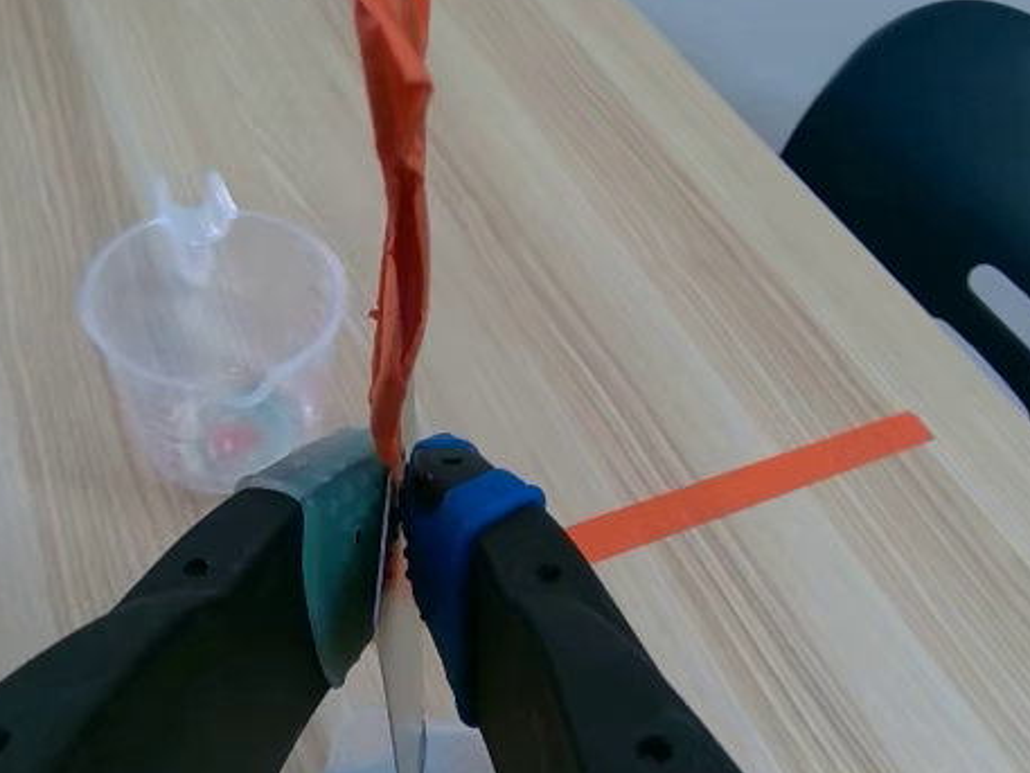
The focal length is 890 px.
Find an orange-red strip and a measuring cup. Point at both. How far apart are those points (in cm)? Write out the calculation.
Orange-red strip: at (666, 514), depth ≈ 39.4 cm
Measuring cup: at (210, 307), depth ≈ 42.6 cm
Gap in the image plane ≈ 23.4 cm
Depth gap = 42.6 - 39.4 = 3.2 cm
Distance = √(gap in the image plane² + depth gap²) = √(23.4² + 3.2²) = 23.6 cm
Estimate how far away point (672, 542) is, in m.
0.386
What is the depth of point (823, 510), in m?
0.408
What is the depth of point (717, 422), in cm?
43.0
